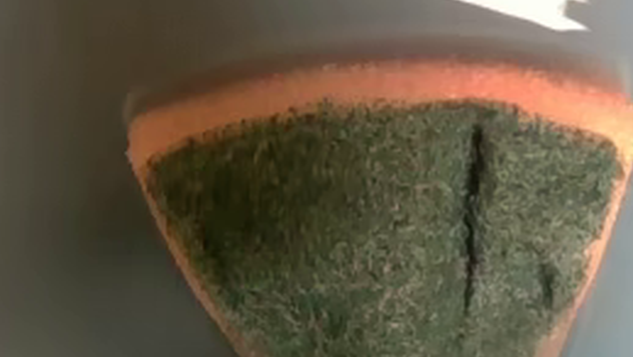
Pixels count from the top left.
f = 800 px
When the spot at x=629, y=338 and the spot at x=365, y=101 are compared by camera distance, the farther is the spot at x=629, y=338.
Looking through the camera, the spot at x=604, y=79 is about 9.7 centimetres away.
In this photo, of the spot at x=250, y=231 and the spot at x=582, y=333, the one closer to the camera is the spot at x=250, y=231.
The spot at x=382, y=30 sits 9.3 centimetres from the camera.
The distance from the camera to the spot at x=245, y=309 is 8.2 centimetres.
